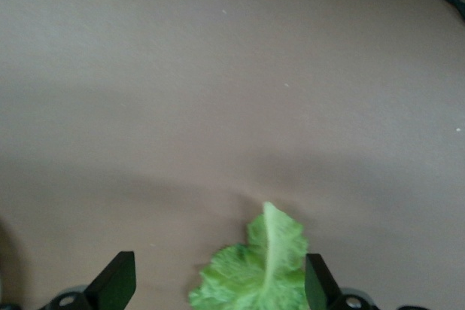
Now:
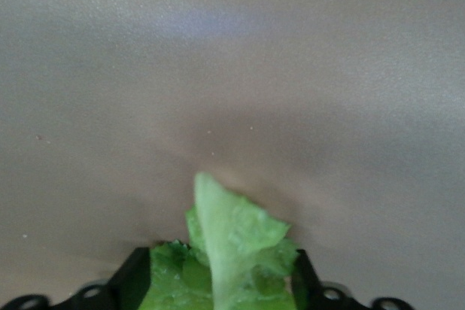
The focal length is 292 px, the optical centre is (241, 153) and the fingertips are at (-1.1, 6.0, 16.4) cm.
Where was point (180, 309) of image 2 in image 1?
[242, 282]
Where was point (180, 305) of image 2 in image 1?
[242, 280]
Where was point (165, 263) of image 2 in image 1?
[232, 257]
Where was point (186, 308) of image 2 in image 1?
[246, 281]
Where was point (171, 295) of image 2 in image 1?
[237, 275]
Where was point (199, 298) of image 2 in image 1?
[253, 275]
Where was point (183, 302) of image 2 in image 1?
[244, 278]
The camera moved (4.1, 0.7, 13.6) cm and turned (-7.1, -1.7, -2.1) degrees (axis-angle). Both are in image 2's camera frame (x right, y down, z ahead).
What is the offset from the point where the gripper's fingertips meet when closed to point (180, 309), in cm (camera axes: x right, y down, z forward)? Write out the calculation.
Match in image 1: (242, 282)
Lens distortion: small
Without the rotation = (242, 282) rotated by (7.1, 1.7, 2.1) degrees = (247, 241)
Disparity in y = 241 - 309 = -68 px
Pixels from centre = 241 - 153 = 88 px
Depth = (focal length * move down - pixels from centre * move ahead) / disparity = (292 * 0.7 - 88 * 13.6) / (-68) = (204.4 - 1196.8) / (-68) = -992.4 / (-68) = 14.6 cm
Right of the camera = (x - centre x) * depth / focal length = (180 - 241) * 14.6 / 292 = -3.1 cm
Down from the camera = (y - centre y) * depth / focal length = (309 - 153) * 14.6 / 292 = 7.8 cm
From the fingertips = (right, down, depth) - fingertips = (-3.1, 7.8, 14.6) - (-1.1, 6.0, 16.4) = (-2.0, 1.8, -1.8) cm
Would the fingertips close on that exact spot? maybe
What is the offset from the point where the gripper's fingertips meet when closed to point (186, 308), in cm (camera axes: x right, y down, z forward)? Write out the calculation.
Match in image 1: (246, 281)
Lens distortion: small
Without the rotation = (246, 281) rotated by (7.1, 1.7, 2.1) degrees = (250, 240)
Disparity in y = 240 - 308 = -68 px
Pixels from centre = 240 - 153 = 87 px
Depth = (focal length * move down - pixels from centre * move ahead) / disparity = (292 * 0.7 - 87 * 13.6) / (-68) = (204.4 - 1183.2) / (-68) = -978.8 / (-68) = 14.4 cm
Right of the camera = (x - centre x) * depth / focal length = (186 - 241) * 14.4 / 292 = -2.7 cm
Down from the camera = (y - centre y) * depth / focal length = (308 - 153) * 14.4 / 292 = 7.6 cm
From the fingertips = (right, down, depth) - fingertips = (-2.7, 7.6, 14.4) - (-1.1, 6.0, 16.4) = (-1.6, 1.6, -2.0) cm
Would the fingertips close on that exact spot? maybe
